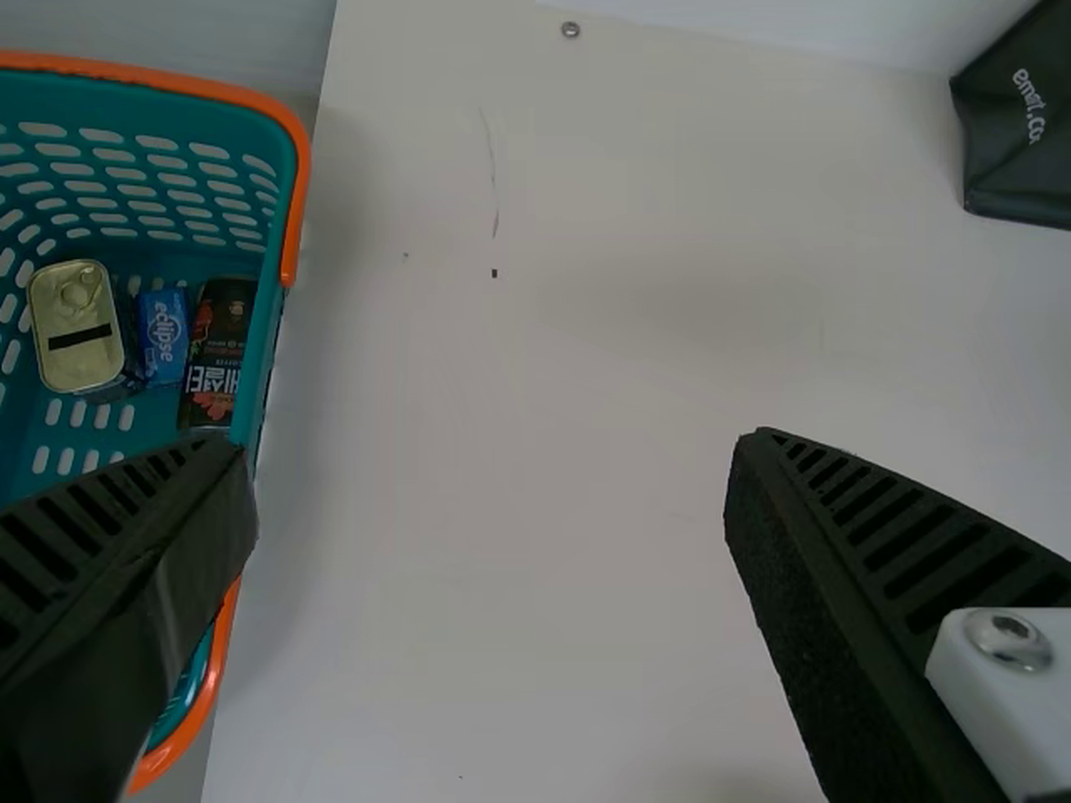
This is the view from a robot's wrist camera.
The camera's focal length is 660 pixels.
What's the gold-topped can's width? Tell me briefly.
Answer: The breadth of the gold-topped can is about 5.7 centimeters.
depth of the small blue packet
Answer in a sentence.
Answer: The photo places the small blue packet at a depth of 50.1 centimeters.
Figure out whether the gold-topped can or the teal basket is nearer the camera. Answer in a sentence.
Answer: Of the teal basket and the gold-topped can, nearest the camera position is the teal basket.
